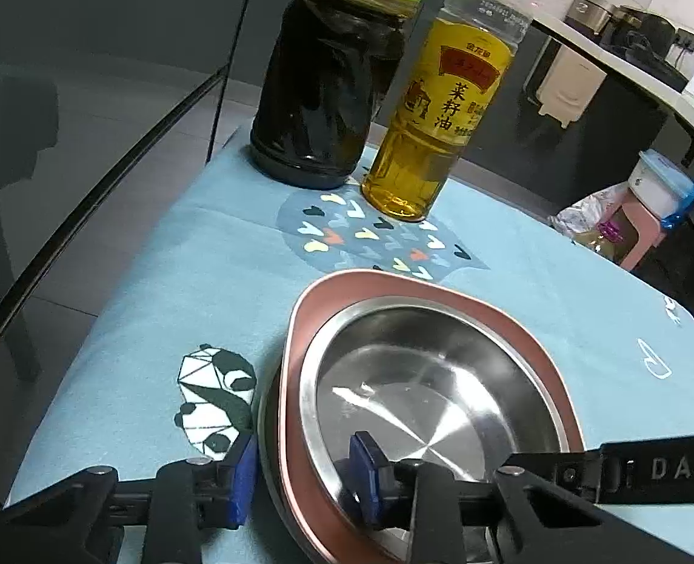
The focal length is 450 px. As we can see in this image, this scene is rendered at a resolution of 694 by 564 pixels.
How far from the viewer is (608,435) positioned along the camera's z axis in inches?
10.01

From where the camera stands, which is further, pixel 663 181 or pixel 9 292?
pixel 663 181

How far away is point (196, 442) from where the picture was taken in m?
0.162

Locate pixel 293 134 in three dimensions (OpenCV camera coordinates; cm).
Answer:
(-3.5, -10.1, 29.6)

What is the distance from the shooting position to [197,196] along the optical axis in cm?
27.5

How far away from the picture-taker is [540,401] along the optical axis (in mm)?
196

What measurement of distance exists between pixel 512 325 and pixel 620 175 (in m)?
1.898

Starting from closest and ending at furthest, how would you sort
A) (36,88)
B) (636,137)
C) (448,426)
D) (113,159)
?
1. (448,426)
2. (36,88)
3. (113,159)
4. (636,137)

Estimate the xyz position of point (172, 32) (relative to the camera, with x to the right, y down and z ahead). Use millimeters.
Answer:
(-191, -297, 443)

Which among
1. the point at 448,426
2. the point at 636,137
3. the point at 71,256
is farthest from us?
the point at 636,137

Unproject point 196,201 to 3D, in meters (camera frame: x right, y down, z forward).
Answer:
(-0.093, -0.052, 0.270)

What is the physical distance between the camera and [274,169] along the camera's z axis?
31.4 cm

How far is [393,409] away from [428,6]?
1.599 metres

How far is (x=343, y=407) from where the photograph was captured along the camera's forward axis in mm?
187

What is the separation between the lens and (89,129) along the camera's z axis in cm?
33.8

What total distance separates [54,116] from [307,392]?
0.284 metres

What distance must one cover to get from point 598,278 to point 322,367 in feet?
1.187

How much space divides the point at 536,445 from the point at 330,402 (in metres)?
0.101

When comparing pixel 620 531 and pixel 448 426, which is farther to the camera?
pixel 448 426

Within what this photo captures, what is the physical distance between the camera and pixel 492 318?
221mm

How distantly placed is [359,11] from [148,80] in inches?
11.86

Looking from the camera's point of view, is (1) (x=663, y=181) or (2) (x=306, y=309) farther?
(1) (x=663, y=181)

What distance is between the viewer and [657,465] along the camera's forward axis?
0.358ft
